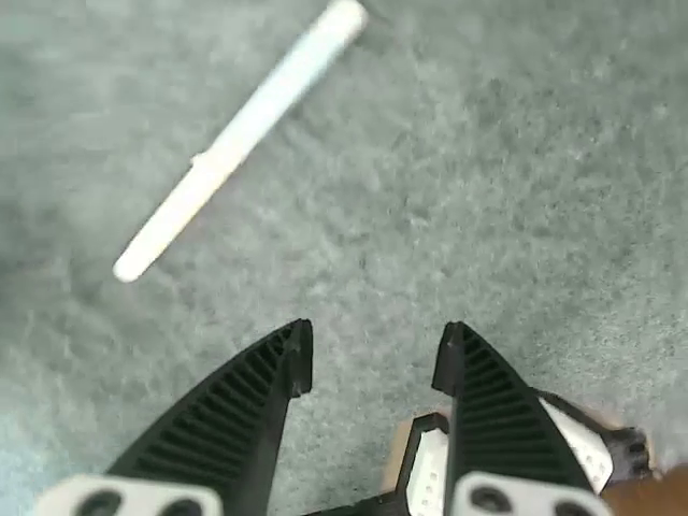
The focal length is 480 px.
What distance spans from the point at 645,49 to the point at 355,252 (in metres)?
0.135

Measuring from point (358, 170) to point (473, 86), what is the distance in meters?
0.054

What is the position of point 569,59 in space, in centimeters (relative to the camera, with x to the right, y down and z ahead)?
(8.0, -7.4, 18.1)

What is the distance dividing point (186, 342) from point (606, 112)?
208 mm

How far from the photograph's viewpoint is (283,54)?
0.597 feet

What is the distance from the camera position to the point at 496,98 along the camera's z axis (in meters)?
0.187

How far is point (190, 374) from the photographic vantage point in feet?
0.796

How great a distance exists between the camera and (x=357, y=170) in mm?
199

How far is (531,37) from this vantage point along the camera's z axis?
178 mm

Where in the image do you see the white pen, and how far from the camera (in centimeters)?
(242,135), 19.2 centimeters

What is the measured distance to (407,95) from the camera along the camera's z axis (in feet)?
0.613

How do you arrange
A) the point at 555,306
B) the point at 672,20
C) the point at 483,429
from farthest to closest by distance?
the point at 555,306, the point at 672,20, the point at 483,429

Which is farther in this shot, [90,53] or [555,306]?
[555,306]

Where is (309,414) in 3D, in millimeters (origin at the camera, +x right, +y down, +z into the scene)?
(-24, 81, 254)

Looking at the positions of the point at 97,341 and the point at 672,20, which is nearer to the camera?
the point at 672,20

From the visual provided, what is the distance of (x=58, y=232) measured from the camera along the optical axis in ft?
0.692

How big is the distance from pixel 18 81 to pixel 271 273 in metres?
0.123

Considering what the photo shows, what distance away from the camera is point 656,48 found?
0.179 meters
